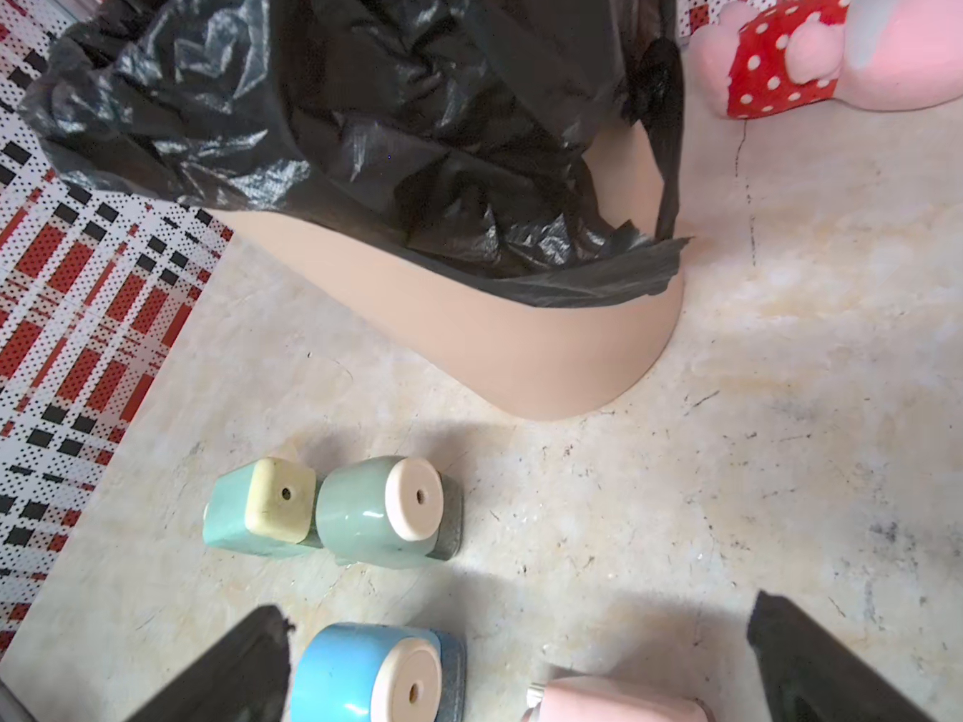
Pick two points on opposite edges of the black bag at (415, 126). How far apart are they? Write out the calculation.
Real size: about 21.7 cm
Endpoints: (30, 126), (681, 126)
Size in pixels = 681 - 30 = 651 px
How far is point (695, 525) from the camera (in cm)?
28.8
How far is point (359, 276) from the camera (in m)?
0.217
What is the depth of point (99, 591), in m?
0.529
